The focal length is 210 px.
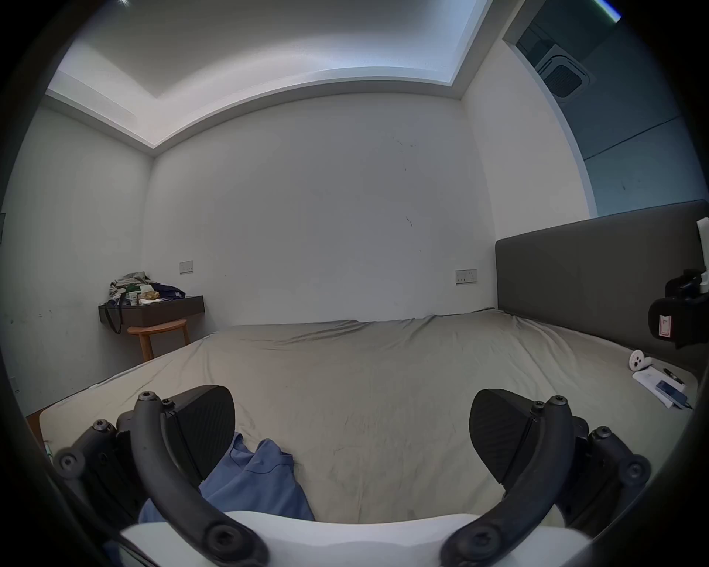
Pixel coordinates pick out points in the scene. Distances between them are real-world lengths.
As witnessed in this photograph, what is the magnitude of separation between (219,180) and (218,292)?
0.926 metres

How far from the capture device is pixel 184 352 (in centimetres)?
78.9

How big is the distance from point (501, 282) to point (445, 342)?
2.574 feet

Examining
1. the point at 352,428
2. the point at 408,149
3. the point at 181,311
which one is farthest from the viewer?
the point at 408,149

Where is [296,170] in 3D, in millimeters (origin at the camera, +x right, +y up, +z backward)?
(-426, 831, -1349)

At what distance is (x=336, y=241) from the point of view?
4.492 ft

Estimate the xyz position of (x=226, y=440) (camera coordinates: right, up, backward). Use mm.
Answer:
(-57, -69, -65)

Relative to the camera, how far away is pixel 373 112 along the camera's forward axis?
130.3 centimetres

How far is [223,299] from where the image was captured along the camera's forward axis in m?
1.417

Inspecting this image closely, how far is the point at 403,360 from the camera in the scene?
726 mm

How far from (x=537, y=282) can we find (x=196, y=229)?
2.435m

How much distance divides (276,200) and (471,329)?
1.487 m

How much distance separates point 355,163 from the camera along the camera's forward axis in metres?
1.335

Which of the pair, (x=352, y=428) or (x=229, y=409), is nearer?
(x=229, y=409)

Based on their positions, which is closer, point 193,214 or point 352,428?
point 352,428

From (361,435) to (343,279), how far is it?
1080 mm

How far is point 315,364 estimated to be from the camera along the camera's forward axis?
748 millimetres

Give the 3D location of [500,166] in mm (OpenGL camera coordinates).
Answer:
(1023, 833, -1096)

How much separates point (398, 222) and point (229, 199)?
1.301m

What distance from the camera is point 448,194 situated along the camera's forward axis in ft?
4.338

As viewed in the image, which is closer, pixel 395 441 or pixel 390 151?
pixel 395 441

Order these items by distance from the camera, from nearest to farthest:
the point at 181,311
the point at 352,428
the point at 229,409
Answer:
1. the point at 229,409
2. the point at 352,428
3. the point at 181,311

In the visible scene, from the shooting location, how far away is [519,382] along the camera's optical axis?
1.404 feet
